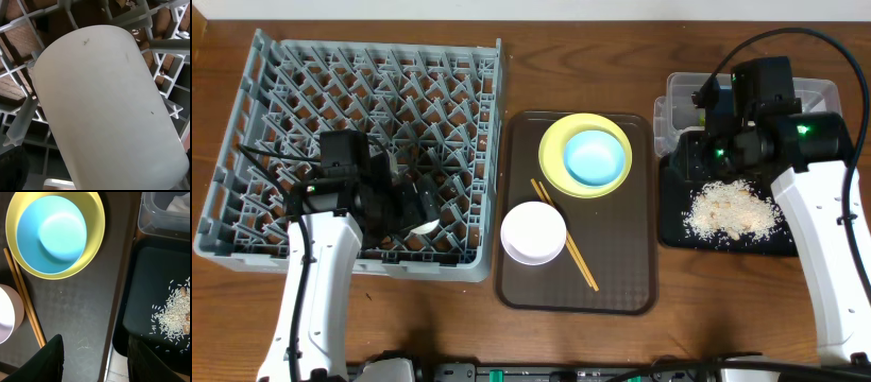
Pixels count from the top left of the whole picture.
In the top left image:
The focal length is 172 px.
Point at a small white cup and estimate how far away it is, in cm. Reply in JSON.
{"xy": [105, 100], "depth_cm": 7.7}
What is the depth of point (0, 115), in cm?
17.9
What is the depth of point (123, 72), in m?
0.082
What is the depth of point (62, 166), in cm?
18.4
